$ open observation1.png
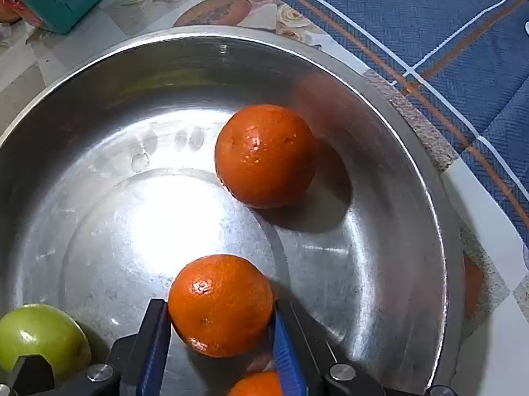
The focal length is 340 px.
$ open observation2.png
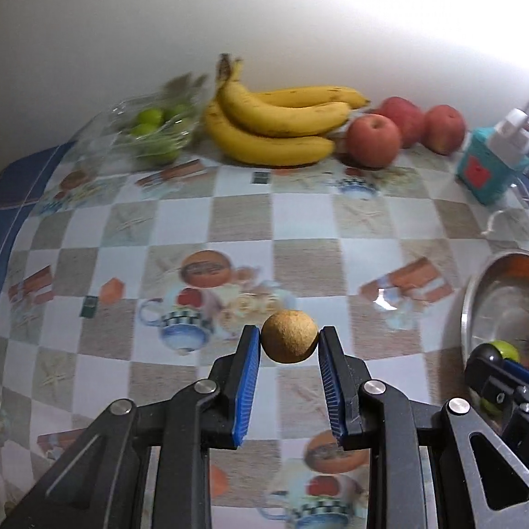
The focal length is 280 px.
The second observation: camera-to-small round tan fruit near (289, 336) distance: 11.2 cm.
